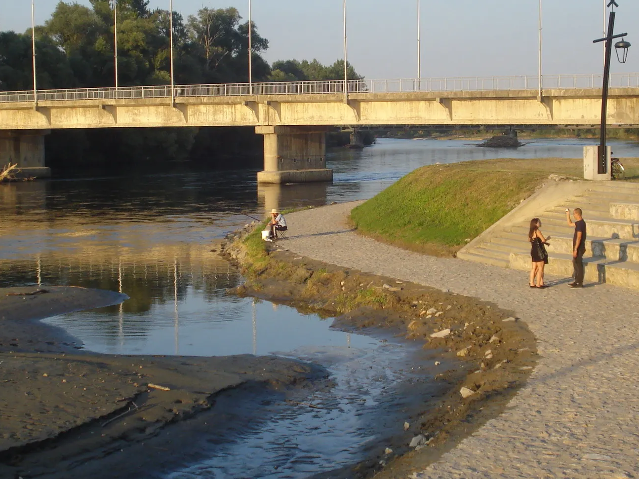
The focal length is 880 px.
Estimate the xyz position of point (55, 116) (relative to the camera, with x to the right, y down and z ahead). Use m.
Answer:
(-22.10, -10.28, 73.53)

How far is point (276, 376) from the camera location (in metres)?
14.1

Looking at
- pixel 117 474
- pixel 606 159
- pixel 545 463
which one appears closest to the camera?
pixel 545 463

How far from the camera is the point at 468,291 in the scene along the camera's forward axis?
1853 centimetres

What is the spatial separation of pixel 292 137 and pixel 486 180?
40396mm

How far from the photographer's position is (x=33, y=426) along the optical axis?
11.0 meters

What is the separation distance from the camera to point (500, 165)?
112 feet

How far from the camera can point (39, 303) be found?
823 inches

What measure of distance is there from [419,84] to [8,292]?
132 ft

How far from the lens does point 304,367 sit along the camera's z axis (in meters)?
14.8

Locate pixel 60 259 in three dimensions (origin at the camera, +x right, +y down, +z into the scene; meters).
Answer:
(-8.59, 0.65, 29.40)

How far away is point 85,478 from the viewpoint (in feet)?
32.6

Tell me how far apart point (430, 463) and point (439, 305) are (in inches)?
358

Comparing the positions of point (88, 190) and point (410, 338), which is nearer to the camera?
point (410, 338)

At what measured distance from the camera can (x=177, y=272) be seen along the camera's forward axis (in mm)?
26479

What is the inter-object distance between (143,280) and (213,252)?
5698mm

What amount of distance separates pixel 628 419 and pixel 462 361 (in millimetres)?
4964

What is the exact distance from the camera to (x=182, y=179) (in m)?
74.6

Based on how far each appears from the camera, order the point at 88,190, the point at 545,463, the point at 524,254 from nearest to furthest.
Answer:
the point at 545,463
the point at 524,254
the point at 88,190

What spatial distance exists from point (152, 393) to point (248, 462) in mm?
2514

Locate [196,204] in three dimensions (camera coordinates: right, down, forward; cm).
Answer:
(-706, -202, 5067)

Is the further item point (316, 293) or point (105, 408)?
point (316, 293)

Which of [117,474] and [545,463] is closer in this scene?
[545,463]
